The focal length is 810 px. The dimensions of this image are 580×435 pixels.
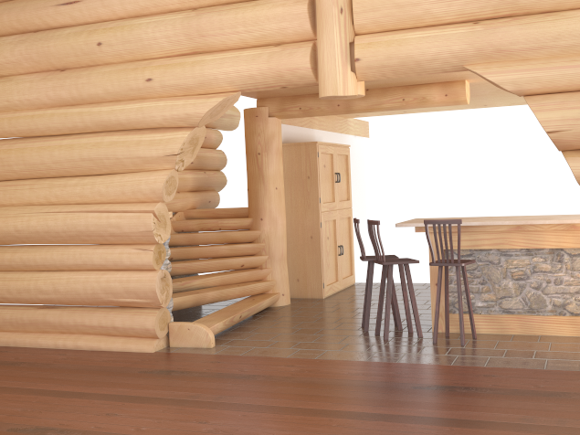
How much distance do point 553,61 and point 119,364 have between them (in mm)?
5068

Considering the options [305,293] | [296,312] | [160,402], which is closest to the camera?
[160,402]

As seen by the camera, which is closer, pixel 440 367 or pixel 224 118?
pixel 440 367

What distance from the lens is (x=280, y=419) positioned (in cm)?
611

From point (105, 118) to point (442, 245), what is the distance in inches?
154

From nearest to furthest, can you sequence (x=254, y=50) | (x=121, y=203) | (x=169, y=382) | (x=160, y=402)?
(x=160, y=402), (x=169, y=382), (x=254, y=50), (x=121, y=203)

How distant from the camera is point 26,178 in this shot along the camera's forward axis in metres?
9.50

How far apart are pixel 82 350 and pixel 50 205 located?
1.73 m

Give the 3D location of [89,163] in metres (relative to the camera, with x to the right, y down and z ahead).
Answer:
(-2.26, -0.61, 9.04)

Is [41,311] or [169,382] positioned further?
[41,311]

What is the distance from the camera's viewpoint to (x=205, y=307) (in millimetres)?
11971

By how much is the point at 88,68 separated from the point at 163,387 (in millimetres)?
3877

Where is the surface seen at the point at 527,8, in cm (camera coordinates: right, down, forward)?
(213, -188, 740)

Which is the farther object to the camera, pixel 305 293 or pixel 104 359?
pixel 305 293

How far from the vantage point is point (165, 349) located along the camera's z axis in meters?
8.90

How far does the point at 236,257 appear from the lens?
11.7 meters

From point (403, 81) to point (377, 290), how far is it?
12.8 ft

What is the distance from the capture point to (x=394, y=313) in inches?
389

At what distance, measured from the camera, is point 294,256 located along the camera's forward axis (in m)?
12.6

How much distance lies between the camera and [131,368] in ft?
26.2

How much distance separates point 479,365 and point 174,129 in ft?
13.0

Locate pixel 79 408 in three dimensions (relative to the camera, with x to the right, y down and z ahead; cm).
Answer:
(-173, 156, 658)

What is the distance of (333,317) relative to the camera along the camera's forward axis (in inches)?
420
